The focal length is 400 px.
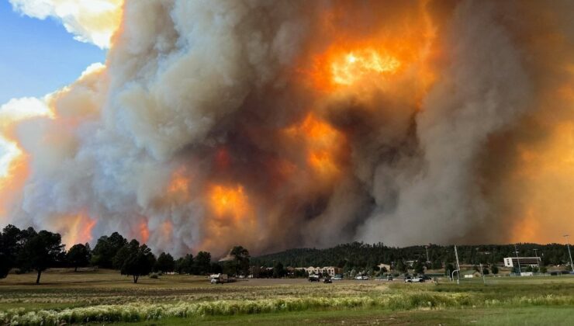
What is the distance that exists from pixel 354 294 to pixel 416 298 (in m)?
11.3

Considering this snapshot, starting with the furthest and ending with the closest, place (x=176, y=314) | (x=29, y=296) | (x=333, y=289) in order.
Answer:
(x=333, y=289)
(x=29, y=296)
(x=176, y=314)

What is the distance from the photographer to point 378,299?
120ft

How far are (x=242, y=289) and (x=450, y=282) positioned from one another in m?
40.9

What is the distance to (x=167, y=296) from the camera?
47438 millimetres

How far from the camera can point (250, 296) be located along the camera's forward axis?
46.1m

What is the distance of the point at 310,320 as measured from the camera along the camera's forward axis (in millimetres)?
25250

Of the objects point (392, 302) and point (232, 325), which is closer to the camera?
point (232, 325)

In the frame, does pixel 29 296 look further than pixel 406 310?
Yes

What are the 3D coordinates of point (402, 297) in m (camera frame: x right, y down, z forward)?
(10.62, 12.33, 36.22)

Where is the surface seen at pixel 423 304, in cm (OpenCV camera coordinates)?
(1183, 1230, 3434)

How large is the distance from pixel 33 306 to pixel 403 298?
109 feet

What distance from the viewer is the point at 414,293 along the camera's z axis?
42.7 metres

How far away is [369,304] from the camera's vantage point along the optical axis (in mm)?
34500

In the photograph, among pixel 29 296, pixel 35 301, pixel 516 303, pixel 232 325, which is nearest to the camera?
pixel 232 325

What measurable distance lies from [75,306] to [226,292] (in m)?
27.4

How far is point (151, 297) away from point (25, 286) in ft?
148

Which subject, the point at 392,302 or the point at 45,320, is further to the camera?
the point at 392,302

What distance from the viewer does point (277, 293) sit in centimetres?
5375

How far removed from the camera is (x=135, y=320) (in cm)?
2706

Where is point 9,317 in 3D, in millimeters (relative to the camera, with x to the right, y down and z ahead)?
(-18348, 10239, 26156)

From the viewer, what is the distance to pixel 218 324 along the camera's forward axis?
2406 centimetres

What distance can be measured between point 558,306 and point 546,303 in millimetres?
3939
